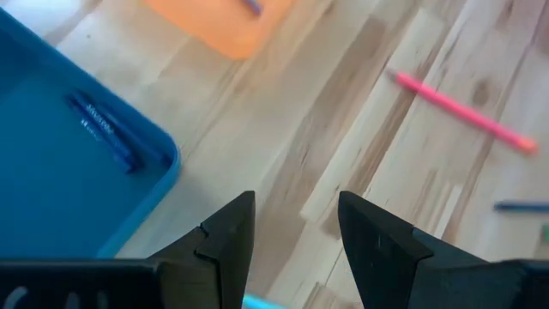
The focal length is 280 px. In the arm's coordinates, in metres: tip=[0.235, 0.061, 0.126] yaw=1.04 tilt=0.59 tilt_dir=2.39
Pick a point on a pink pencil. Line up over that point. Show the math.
Pink pencil: pixel (527, 145)
Spot straight below the gripper: (265, 214)
Error right in the image ≈ 0.286 m
Error up in the image ≈ 0.073 m
Image right, in the arm's axes = (cos(yaw), sin(yaw)) = (cos(1.04), sin(1.04)) = (0.506, 0.862)
Image up, in the arm's axes = (-sin(yaw), cos(yaw)) = (-0.862, 0.506)
Move = error right × image right + error up × image up = 0.286 × (0.506, 0.862) + 0.073 × (-0.862, 0.506) = (0.082, 0.283) m
New position = tip + move = (0.235, 0.061) + (0.082, 0.283) = (0.317, 0.344) m
Length of the move = √(0.082² + 0.283²) = 0.295 m
Already lined up (within 0.02 m)? 0.295 ≥ 0.02, so no
